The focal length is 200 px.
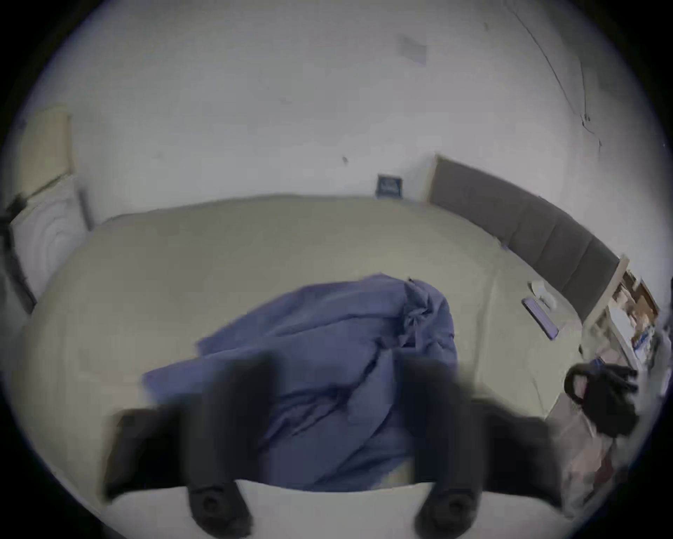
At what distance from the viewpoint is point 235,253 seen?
0.461 metres

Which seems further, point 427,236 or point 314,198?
point 314,198

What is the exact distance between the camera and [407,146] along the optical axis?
3.261 feet

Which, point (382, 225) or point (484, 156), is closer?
point (382, 225)

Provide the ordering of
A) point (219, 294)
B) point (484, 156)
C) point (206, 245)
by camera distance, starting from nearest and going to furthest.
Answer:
1. point (219, 294)
2. point (206, 245)
3. point (484, 156)

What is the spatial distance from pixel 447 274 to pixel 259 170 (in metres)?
0.918

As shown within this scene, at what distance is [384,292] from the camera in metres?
0.293

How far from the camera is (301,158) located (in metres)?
0.882

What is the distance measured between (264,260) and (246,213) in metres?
0.359

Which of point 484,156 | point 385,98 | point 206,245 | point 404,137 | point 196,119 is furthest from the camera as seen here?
point 484,156

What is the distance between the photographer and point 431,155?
1062 millimetres

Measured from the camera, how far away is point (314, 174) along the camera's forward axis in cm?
95.0

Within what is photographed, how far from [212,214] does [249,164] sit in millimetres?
338

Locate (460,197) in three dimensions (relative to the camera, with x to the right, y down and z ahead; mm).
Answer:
(673, -401, 908)

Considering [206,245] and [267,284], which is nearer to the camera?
[267,284]

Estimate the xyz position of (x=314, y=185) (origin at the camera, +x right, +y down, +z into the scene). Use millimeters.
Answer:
(-116, -446, 986)

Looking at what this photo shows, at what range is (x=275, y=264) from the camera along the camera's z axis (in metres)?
0.445

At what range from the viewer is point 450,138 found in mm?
1013

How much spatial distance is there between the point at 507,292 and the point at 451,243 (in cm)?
28.6

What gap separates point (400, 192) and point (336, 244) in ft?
2.783

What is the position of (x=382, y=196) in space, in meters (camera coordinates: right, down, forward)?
(0.280, -0.453, 1.145)

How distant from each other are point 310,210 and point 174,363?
2.260 feet

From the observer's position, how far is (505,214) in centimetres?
66.4
